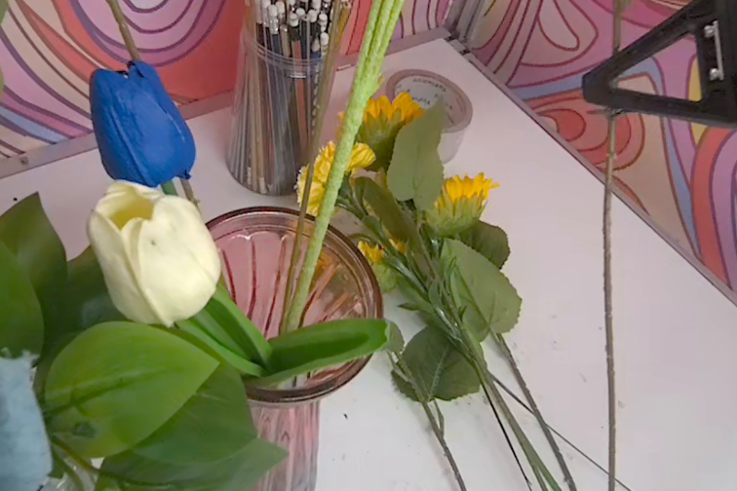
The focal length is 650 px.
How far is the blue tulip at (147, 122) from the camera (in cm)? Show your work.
Real span ≈ 3.0 cm
Opposite edges: (96, 136), (181, 114)
Apparent span = √((181 − 96)² + (136 − 114)²) = 88 px
Depth = focal length × real span / apparent span = 650 × 3.0 / 88 = 22.2 cm
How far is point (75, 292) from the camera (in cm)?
21.9
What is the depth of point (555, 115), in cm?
86.4
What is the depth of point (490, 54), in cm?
91.2
